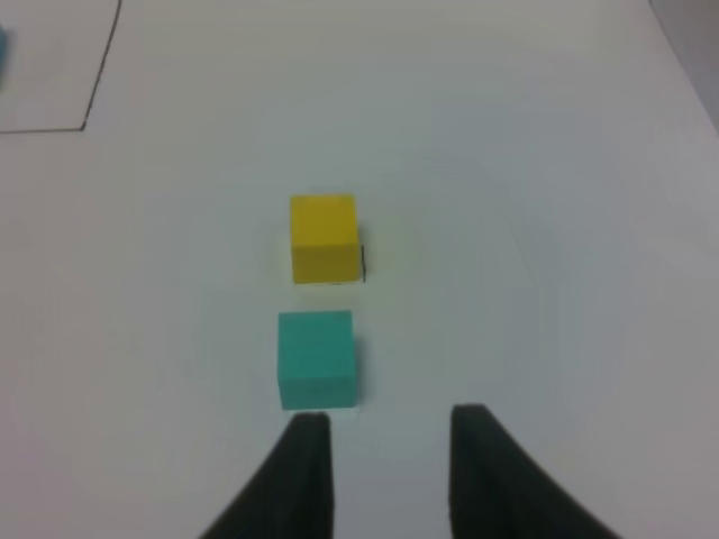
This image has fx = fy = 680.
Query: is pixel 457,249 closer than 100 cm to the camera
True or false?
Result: True.
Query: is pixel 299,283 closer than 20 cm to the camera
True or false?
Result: False.
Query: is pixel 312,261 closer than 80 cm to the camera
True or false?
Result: True.
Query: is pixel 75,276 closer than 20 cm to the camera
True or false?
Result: False.
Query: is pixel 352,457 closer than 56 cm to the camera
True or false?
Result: True.
